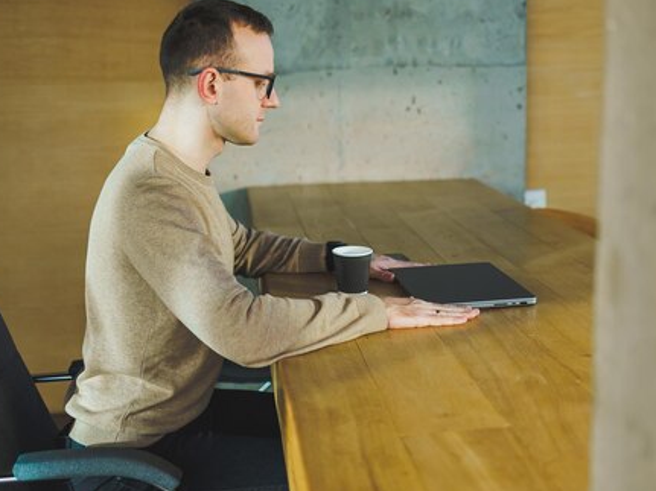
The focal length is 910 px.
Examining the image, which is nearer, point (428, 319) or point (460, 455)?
point (460, 455)

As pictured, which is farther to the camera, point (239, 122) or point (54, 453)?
point (239, 122)

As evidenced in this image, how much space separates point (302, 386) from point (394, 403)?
18cm

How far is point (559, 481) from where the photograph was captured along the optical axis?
3.76ft

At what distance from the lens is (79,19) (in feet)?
12.5

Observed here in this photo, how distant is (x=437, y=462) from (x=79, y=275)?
10.0 feet

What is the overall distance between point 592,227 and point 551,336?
6.02 ft

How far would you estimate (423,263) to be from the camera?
91.9 inches

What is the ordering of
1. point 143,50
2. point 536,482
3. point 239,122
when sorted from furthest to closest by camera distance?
point 143,50, point 239,122, point 536,482

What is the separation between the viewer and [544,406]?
140 cm

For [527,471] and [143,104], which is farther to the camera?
[143,104]

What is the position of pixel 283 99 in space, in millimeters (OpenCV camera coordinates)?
(-186, -616, 3838)

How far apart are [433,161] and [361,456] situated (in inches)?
110

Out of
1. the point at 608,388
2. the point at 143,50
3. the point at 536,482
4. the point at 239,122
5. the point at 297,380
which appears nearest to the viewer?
the point at 608,388

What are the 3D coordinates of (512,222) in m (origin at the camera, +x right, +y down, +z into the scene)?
(0.59, -0.07, 2.90)

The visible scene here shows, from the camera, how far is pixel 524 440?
127cm

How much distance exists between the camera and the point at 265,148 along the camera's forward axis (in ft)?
12.7

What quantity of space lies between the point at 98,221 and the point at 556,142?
284cm

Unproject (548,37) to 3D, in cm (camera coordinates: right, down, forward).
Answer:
(99, -94, 405)

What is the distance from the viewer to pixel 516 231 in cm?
275

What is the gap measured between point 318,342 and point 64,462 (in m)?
0.49

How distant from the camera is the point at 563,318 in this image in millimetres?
1852

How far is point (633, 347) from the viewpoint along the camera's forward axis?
1.91ft
